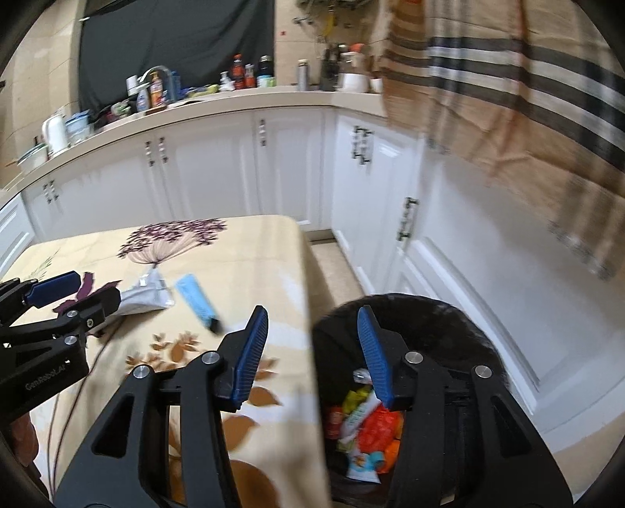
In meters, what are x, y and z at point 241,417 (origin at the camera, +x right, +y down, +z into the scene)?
(-0.047, 0.109, 0.127)

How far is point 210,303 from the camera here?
20.5 centimetres

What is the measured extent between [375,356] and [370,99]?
682mm

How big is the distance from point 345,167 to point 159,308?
2.869 feet

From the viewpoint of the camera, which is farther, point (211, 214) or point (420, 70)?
point (211, 214)

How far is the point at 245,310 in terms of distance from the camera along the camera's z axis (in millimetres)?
200

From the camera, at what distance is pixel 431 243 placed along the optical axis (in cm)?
48.6

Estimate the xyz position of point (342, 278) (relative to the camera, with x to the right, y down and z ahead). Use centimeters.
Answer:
(13.1, 11.9, 108.4)

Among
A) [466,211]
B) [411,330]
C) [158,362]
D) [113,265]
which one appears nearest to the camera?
[158,362]

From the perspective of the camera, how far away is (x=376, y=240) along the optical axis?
756 mm

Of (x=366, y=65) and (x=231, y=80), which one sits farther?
(x=231, y=80)

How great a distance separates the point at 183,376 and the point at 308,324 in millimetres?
133

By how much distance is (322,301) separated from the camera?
37.9 centimetres

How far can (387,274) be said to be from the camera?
2.329 ft

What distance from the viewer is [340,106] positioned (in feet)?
2.588

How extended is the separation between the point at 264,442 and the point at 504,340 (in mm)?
395

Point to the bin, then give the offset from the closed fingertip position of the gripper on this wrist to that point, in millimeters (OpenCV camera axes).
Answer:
(449, 332), offset (191, 77, 159)

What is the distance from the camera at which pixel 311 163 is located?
1036 mm
